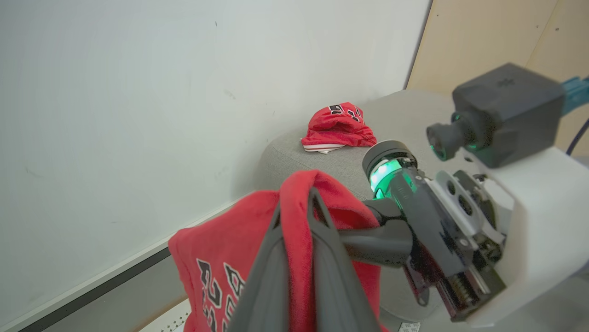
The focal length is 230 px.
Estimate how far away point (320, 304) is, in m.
0.06
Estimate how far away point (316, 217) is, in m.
0.09
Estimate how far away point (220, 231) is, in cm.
12.6
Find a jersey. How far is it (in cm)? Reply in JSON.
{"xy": [338, 127], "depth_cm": 56.6}
